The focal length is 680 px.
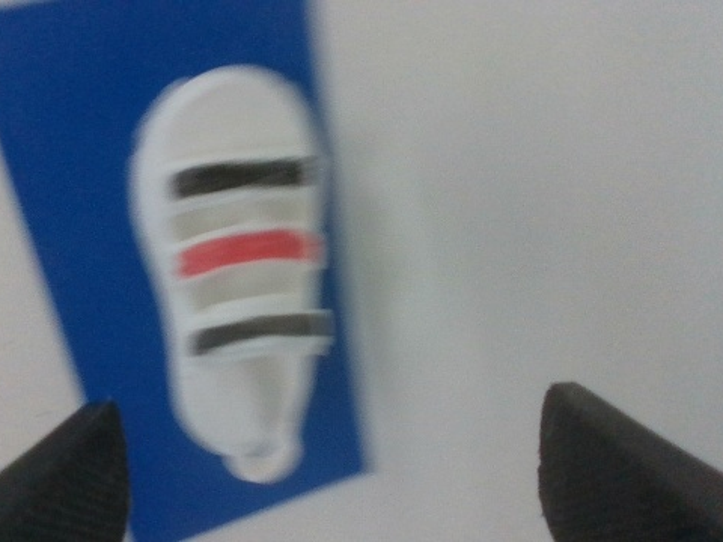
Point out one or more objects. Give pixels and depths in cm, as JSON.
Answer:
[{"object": "shoe", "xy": [237, 258], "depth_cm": 19.5}, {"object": "mat", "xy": [47, 166], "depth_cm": 20.3}]

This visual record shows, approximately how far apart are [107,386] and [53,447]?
0.14m

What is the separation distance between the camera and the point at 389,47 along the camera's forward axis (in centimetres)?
23.1

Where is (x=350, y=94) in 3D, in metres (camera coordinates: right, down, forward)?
(-0.004, -0.060, 0.232)

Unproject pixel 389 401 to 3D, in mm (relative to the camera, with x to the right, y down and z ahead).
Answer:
(11, 54, 284)

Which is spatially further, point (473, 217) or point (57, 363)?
point (473, 217)

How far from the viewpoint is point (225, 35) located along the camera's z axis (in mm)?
208

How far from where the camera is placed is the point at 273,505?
276mm

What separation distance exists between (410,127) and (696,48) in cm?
12.7

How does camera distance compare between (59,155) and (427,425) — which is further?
(427,425)

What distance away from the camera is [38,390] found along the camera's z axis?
0.738ft

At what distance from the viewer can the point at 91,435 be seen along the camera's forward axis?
10.1 cm

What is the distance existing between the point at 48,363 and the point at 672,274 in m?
0.27

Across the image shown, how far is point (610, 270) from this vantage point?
30.9 cm

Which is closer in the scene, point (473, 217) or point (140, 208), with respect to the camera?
point (140, 208)

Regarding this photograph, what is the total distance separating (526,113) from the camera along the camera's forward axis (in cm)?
26.3

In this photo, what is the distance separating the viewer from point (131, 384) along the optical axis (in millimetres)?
237

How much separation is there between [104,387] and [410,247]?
4.83 inches
